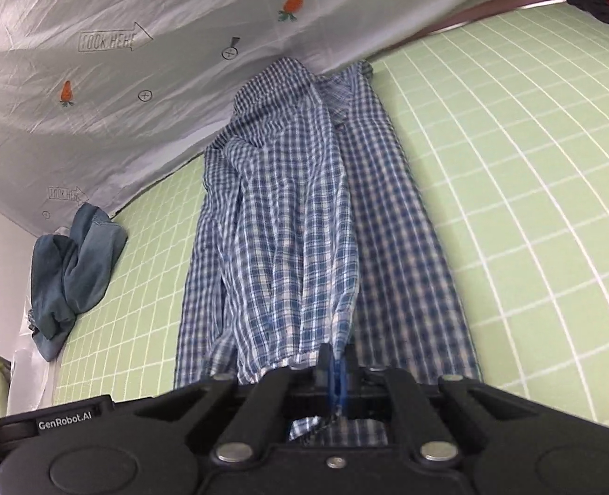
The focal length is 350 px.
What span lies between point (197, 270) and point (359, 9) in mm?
466

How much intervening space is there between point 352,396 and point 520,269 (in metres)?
0.186

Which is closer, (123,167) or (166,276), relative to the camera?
(166,276)

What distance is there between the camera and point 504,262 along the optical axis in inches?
8.71

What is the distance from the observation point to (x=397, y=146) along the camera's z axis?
1.069 feet

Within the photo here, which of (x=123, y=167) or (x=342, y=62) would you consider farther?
(x=123, y=167)

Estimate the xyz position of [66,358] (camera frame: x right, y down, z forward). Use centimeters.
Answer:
(-46.3, 20.0, 53.0)

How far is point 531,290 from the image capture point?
0.652 ft

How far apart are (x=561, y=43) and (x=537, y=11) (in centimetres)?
15.3

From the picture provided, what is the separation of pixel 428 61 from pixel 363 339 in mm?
422

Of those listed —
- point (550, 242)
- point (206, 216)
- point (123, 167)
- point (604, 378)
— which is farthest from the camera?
point (123, 167)

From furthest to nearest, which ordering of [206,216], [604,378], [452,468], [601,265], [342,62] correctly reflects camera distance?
[342,62] → [206,216] → [601,265] → [604,378] → [452,468]

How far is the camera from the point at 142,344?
1.316ft

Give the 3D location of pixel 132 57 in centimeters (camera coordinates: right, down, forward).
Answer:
(-31.2, -33.6, 49.7)

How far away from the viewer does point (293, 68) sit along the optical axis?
1.727 feet

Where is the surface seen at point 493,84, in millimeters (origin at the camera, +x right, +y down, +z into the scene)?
(218, -199, 338)

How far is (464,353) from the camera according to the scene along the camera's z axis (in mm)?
186

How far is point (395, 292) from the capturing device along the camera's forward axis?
236 millimetres

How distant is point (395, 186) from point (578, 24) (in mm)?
453

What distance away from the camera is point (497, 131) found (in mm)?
295

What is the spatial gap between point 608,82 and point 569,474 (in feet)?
1.412

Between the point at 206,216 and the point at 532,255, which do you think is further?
the point at 206,216

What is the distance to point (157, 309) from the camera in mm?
422
